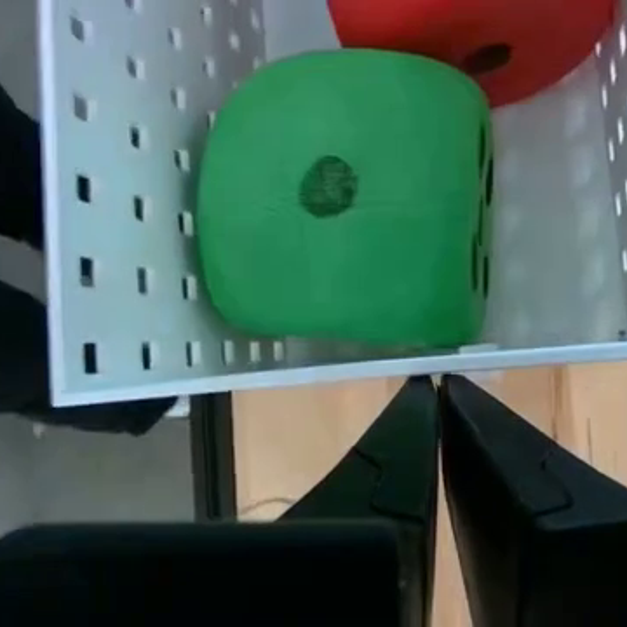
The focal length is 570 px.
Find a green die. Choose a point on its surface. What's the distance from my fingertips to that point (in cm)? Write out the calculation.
Where the fingertips would meet: pixel (445, 409), depth ≈ 10.9 cm
Green die: pixel (293, 286), depth ≈ 15.4 cm
Forward = object depth - fingertip depth = 15.4 - 10.9 = 4.5 cm
Right of the fingertips ≈ -3.7 cm
Down from the fingertips ≈ -2.6 cm
Total distance = √(forward² + right² + down²) = √(4.5² + (-3.7)² + (-2.6)²) = 6.4 cm
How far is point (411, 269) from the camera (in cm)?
14.8
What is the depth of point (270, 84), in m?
0.16
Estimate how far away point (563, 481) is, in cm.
6.5
